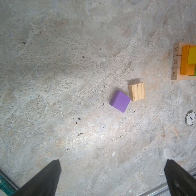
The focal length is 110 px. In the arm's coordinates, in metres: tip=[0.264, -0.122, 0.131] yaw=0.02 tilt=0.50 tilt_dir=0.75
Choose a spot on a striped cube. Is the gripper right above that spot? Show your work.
Striped cube: pixel (137, 91)
Spot straight below the gripper: (85, 120)
Error right in the image ≈ 0.097 m
Error up in the image ≈ 0.048 m
Image right, in the arm's axes = (cos(yaw), sin(yaw)) = (cos(0.02), sin(0.02)) = (1.000, 0.020)
Image up, in the arm's axes = (-sin(yaw), cos(yaw)) = (-0.020, 1.000)
Move = error right × image right + error up × image up = 0.097 × (1.000, 0.020) + 0.048 × (-0.020, 1.000) = (0.096, 0.050) m
Goal = tip + move = (0.264, -0.122) + (0.096, 0.050) = (0.360, -0.072) m
Distance to move = √(0.096² + 0.050²) = 0.108 m
Lined up (within 0.02 m)? 0.108 ≥ 0.02, so no
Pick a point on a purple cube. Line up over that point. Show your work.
Purple cube: pixel (120, 101)
Spot straight below the gripper: (85, 120)
Error right in the image ≈ 0.062 m
Error up in the image ≈ 0.032 m
Image right, in the arm's axes = (cos(yaw), sin(yaw)) = (cos(0.02), sin(0.02)) = (1.000, 0.020)
Image up, in the arm's axes = (-sin(yaw), cos(yaw)) = (-0.020, 1.000)
Move = error right × image right + error up × image up = 0.062 × (1.000, 0.020) + 0.032 × (-0.020, 1.000) = (0.061, 0.033) m
Goal = tip + move = (0.264, -0.122) + (0.061, 0.033) = (0.325, -0.089) m
Distance to move = √(0.061² + 0.033²) = 0.069 m
Already lined up (within 0.02 m)? 0.069 ≥ 0.02, so no
